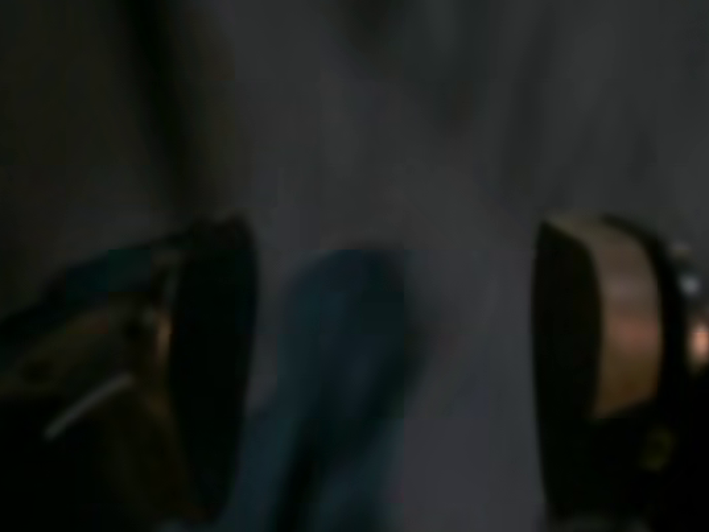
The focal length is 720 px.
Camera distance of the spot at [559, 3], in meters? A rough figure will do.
Roughly 0.19m from the viewpoint.
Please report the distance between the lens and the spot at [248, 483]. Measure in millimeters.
It's roughly 158mm from the lens.
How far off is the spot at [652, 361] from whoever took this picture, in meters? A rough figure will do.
Estimated at 0.08m.
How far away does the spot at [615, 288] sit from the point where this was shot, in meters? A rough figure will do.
The depth is 0.08m.
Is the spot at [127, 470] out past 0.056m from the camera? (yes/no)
yes
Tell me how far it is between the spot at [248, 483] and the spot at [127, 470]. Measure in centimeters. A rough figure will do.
Around 8cm.
